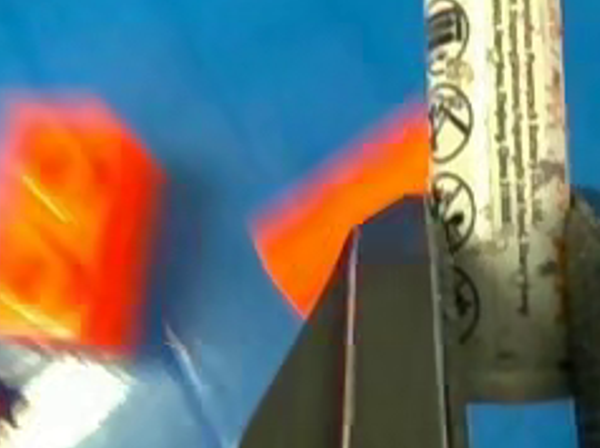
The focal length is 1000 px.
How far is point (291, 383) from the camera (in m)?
0.073
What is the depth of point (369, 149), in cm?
16.7
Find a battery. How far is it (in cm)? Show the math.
Position in the image: (495, 41)
Edge pixels: (433, 156), (567, 153)
Size in the image = √((567 − 433)² + (156 − 153)²) = 134 px
Real size ≈ 1.3 cm
Depth = focal length × real size / size in the image = 1000 × 1.3 / 134 = 9.7 cm
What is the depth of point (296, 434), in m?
0.068
